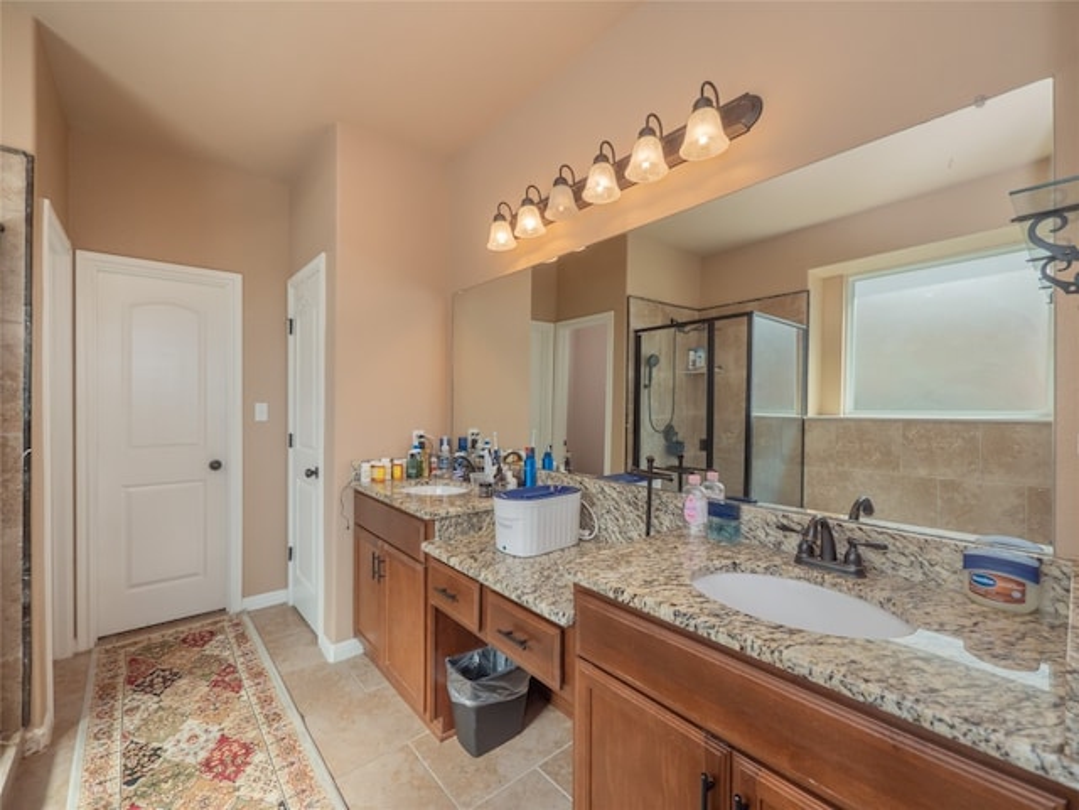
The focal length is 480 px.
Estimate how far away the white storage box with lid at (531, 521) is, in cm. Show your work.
Opposite edges: (493, 521), (580, 521)
True size ~ 29.2 cm
Size in the image = 580 - 493 = 87 px
Distance from the camera = focal length * true size / size in the image = 480 * 29.2 / 87 = 161.1 cm
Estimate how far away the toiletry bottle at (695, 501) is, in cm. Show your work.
Opposite edges: (694, 473), (695, 535)
True size ~ 18.9 cm
Size in the image = sqrt((695 - 694)**2 + (535 - 473)**2) = 62 px
Distance from the camera = focal length * true size / size in the image = 480 * 18.9 / 62 = 146.3 cm
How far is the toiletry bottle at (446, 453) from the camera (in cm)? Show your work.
Opposite edges: (445, 435), (445, 477)
True size ~ 23.1 cm
Size in the image = 477 - 435 = 42 px
Distance from the camera = focal length * true size / size in the image = 480 * 23.1 / 42 = 264.0 cm
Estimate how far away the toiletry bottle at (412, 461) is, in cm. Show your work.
Opposite edges: (413, 447), (413, 479)
True size ~ 17.2 cm
Size in the image = 479 - 447 = 32 px
Distance from the camera = focal length * true size / size in the image = 480 * 17.2 / 32 = 258.0 cm
